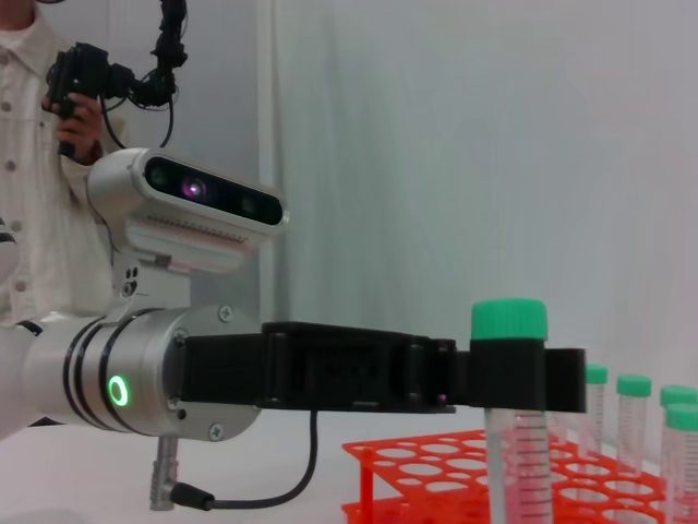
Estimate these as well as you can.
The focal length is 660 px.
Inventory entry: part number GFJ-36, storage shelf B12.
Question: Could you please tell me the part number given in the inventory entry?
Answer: The part number is GFJ-36.

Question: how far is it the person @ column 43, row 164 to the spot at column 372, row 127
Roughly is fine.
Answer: roughly 0.51 meters

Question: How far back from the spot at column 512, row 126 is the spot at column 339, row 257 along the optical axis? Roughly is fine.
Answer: roughly 0.40 meters

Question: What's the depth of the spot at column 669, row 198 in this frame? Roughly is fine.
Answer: roughly 0.62 meters

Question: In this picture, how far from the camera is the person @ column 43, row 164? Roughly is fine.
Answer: roughly 0.96 meters

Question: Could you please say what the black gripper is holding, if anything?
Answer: A capped test tube

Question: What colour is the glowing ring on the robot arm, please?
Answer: Green

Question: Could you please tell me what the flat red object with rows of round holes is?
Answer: A test tube rack

